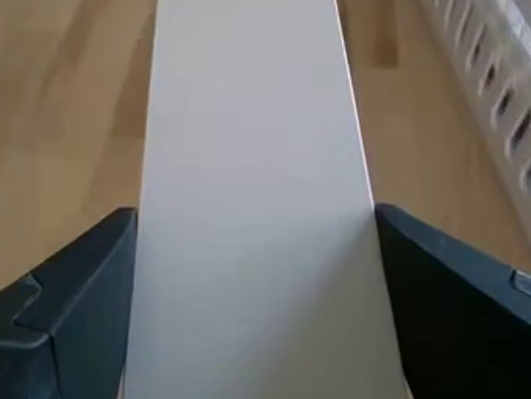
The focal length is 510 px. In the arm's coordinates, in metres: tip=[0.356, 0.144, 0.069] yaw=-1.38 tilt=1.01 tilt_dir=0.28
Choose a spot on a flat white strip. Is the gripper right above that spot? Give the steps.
Flat white strip: pixel (252, 99)
Where the gripper would land: (261, 233)
Offset right in the picture: about 0.000 m
Offset up in the picture: about 0.026 m
Picture right, in the arm's axes = (cos(yaw), sin(yaw)) = (cos(-1.38), sin(-1.38)) = (0.190, -0.982)
Picture up, in the arm's axes = (-sin(yaw), cos(yaw)) = (0.982, 0.190)
Move = offset right * picture right + offset up * picture up = 0.000 * (0.190, -0.982) + 0.026 * (0.982, 0.190) = (0.026, 0.005) m
Target = tip + move = (0.356, 0.144) + (0.026, 0.005) = (0.382, 0.149) m
Distance to move = sqrt(0.026^2 + 0.005^2) = 0.026 m
Lined up (within 0.02 m)? 0.026 >= 0.02, so no
